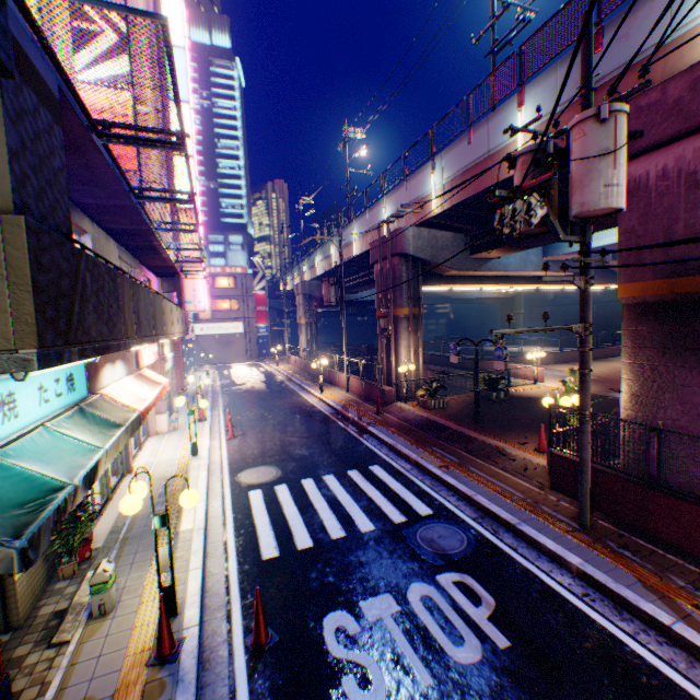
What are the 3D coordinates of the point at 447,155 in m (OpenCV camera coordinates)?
(4.26, -8.45, 15.24)

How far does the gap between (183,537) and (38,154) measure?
287 inches

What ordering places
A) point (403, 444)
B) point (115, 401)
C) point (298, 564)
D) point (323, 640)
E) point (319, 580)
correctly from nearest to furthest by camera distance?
point (323, 640), point (319, 580), point (298, 564), point (115, 401), point (403, 444)

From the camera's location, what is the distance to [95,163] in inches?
229

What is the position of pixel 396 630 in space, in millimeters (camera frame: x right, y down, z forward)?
(703, 4246, 5297)

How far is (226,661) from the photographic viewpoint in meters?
4.92

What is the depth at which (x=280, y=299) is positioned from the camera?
6344cm

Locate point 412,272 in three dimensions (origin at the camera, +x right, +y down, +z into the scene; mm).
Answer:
(3386, -4152, 18844)

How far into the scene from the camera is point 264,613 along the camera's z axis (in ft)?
17.1

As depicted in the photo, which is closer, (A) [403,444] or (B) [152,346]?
(A) [403,444]

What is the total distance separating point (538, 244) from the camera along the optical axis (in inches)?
669

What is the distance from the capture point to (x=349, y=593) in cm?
607

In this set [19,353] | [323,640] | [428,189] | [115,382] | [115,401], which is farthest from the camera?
[428,189]

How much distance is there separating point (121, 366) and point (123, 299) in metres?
4.83

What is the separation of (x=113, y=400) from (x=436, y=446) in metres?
9.68

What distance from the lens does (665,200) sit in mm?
7543

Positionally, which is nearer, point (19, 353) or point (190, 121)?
point (19, 353)

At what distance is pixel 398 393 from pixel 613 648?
1484 centimetres

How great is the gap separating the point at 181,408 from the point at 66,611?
15.2 m

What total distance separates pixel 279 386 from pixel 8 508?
77.7 ft

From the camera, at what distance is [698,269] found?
7.11 m

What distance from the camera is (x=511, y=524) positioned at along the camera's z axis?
24.8 feet

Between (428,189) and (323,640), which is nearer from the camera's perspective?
(323,640)
